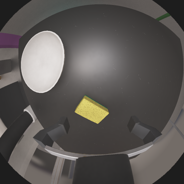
Is the sponge at (92, 109) beyond where the jaws end up after a 3 cm advance along their pointing direction? Yes or no? Answer: yes
how far should the hand go to the side and up or down to be in front of the bowl at (43, 61) Answer: 16.9 cm left, 11.5 cm up
I need the approach-axis distance from the fingertips to the bowl at (43, 61). Answer: 10.3 cm
Must the end effector translate rightward to align with the sponge at (92, 109)? Yes or no? Answer: no
